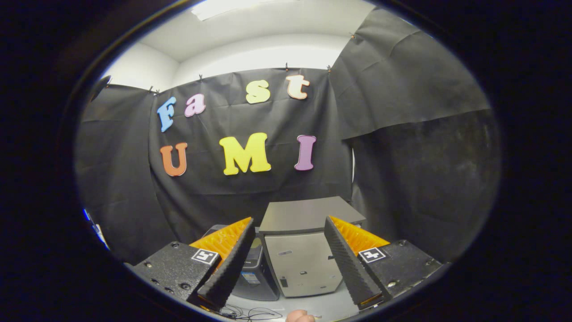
which one closer to camera, the black cloth wall at pixel (232,197) or the grey box-shaped metal cabinet at pixel (304,250)? the grey box-shaped metal cabinet
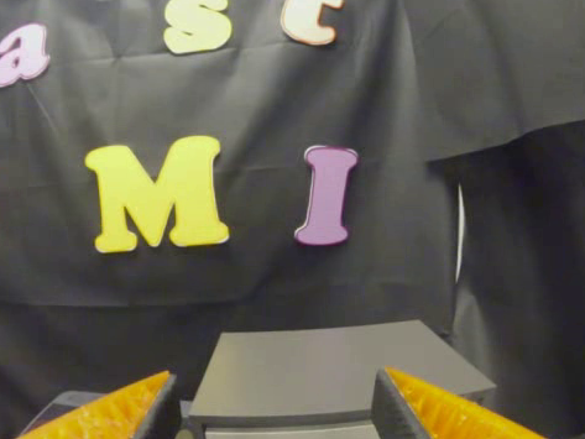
which one closer to camera, pixel (291,264) or pixel (531,77)? pixel (531,77)
